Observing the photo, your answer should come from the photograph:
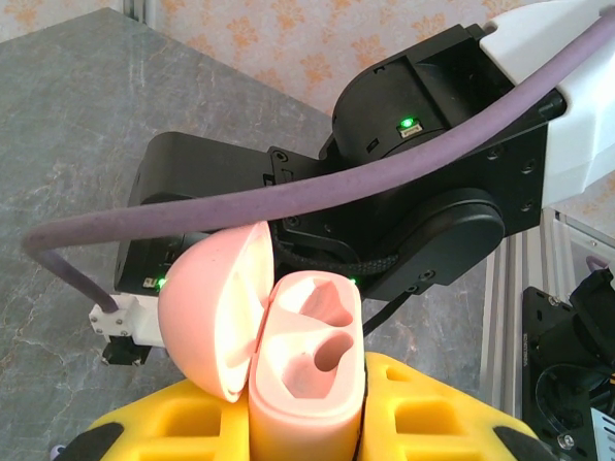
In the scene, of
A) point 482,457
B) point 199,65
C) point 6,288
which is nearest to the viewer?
point 482,457

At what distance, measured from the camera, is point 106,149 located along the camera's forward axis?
0.460 m

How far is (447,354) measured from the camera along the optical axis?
0.420m

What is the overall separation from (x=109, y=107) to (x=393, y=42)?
1.347ft

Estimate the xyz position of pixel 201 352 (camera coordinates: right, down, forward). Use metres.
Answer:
(-0.016, 0.019, 0.062)

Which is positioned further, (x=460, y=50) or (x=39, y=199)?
(x=39, y=199)

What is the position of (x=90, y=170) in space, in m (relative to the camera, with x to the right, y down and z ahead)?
(-0.235, -0.065, 0.432)

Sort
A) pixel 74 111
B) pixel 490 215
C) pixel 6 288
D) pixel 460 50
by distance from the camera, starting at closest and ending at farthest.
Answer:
pixel 490 215 < pixel 460 50 < pixel 6 288 < pixel 74 111

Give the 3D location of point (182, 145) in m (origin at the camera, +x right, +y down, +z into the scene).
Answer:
(-0.047, -0.032, 0.151)

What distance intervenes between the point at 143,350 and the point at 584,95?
0.236 metres

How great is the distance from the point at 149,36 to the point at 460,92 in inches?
25.44

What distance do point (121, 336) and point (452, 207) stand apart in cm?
19.1

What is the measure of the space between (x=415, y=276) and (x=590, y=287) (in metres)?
0.310

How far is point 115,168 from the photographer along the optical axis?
444mm

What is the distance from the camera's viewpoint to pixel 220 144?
0.163 meters

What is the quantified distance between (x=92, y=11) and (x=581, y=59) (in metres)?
0.743

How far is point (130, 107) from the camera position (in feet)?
1.702

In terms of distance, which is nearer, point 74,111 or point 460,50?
point 460,50

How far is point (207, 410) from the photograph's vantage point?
68 mm

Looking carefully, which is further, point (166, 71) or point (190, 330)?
point (166, 71)

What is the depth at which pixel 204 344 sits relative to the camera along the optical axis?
0.202 ft

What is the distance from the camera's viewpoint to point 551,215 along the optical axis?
659mm

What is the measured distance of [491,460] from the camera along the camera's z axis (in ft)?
0.178
